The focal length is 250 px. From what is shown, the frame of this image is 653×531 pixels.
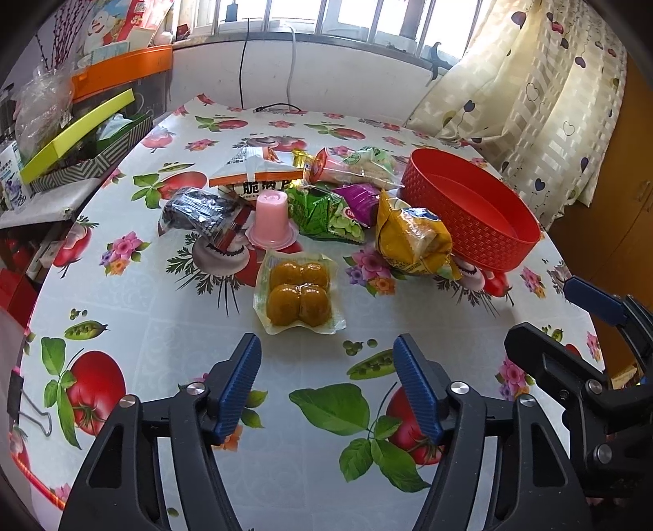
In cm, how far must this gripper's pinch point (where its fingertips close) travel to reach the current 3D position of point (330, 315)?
4.8

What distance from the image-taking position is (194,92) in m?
0.503

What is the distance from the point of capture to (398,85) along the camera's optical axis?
1.748 feet

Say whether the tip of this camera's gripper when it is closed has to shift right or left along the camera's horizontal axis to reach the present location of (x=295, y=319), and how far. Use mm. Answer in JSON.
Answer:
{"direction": "left", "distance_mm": 20}

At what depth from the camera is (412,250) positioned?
0.162 metres

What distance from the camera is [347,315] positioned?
19.1 cm

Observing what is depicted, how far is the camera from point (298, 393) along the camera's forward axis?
5.79 inches

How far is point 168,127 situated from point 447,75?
0.691 metres

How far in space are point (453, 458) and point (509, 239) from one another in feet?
0.814

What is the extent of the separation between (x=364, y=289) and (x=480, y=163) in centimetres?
55.8

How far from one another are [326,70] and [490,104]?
19.89 inches

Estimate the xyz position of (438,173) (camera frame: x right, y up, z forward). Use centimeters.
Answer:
(19.3, 17.1, 37.0)

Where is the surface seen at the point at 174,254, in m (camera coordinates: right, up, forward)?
(-0.135, 0.018, 0.198)

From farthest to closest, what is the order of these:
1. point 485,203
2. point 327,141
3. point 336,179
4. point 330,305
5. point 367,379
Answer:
1. point 327,141
2. point 485,203
3. point 336,179
4. point 330,305
5. point 367,379

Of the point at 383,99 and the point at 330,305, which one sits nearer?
the point at 330,305

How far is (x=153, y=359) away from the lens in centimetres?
13.9

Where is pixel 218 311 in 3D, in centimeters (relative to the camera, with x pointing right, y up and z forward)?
(-7.9, -2.7, 17.3)

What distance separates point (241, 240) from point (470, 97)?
711 millimetres

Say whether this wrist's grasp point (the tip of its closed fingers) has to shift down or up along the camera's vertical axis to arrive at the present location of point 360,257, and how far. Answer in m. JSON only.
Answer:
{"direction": "up", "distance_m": 0.051}

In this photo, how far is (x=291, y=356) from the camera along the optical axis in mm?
162

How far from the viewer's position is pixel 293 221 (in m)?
0.234

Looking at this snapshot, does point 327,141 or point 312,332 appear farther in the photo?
point 327,141

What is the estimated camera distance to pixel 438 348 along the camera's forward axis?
18.1 centimetres

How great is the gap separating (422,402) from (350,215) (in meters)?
0.178

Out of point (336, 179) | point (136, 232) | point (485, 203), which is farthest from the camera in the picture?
point (485, 203)

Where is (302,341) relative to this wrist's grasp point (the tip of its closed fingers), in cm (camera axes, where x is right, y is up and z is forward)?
(-1.5, -1.2, 4.0)
